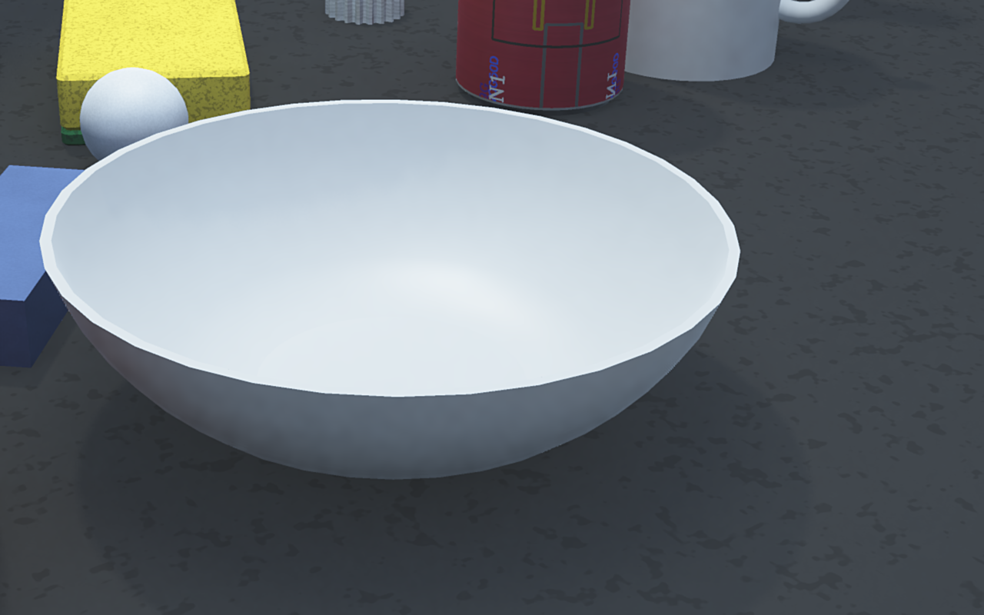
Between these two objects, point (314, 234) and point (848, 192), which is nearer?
point (314, 234)

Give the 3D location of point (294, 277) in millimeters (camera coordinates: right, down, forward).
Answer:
(-63, -10, 517)

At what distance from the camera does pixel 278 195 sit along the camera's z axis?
0.525m

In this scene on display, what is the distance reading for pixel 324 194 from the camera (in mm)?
530

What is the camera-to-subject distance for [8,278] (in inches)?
19.03

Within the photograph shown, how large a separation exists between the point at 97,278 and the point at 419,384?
0.318 feet

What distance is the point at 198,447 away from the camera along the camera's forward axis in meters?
0.448

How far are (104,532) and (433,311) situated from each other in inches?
5.61

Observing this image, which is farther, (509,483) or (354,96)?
(354,96)

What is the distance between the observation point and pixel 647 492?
0.437 m

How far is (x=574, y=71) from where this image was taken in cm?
67.6

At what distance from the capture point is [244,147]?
0.520 meters

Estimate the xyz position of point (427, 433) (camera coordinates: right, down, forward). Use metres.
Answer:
(-0.015, 0.030, 0.380)

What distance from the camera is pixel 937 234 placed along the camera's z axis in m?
0.595

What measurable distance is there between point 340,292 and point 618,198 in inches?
3.69

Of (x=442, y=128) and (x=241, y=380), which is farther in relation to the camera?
(x=442, y=128)

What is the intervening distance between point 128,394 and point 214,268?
0.174 ft

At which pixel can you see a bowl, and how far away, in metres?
[389,280], 0.524 metres
